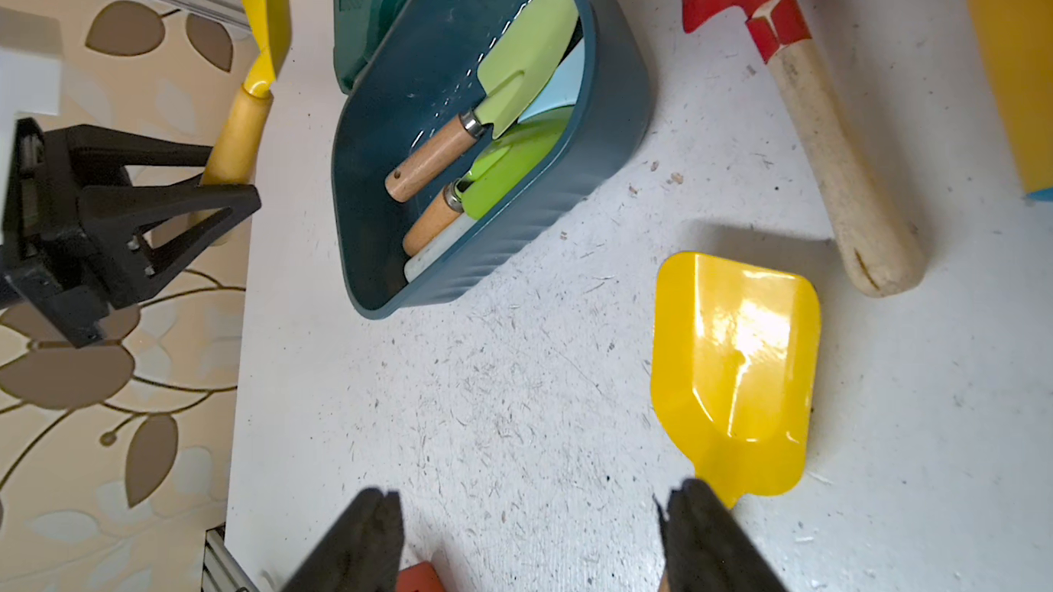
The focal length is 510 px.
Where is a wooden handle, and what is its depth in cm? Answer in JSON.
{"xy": [883, 259], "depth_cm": 16.8}
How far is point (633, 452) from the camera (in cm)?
25.3
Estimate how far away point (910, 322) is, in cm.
17.8
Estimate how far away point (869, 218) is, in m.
0.171
